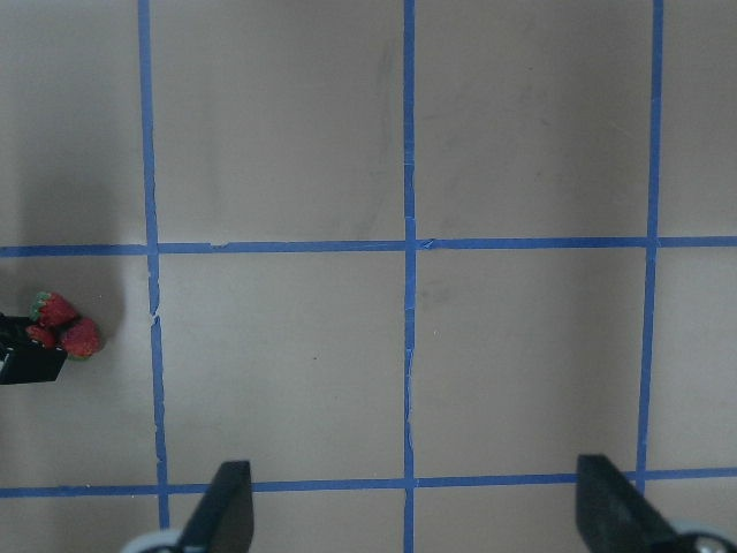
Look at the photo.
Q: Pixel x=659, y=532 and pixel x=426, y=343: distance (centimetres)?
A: 41.4 centimetres
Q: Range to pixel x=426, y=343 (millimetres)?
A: 523 millimetres
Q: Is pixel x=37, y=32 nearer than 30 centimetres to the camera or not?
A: no
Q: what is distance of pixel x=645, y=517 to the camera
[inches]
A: 4.4 inches
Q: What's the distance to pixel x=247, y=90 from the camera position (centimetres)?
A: 49.0 centimetres
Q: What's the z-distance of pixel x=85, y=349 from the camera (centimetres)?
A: 48.7 centimetres
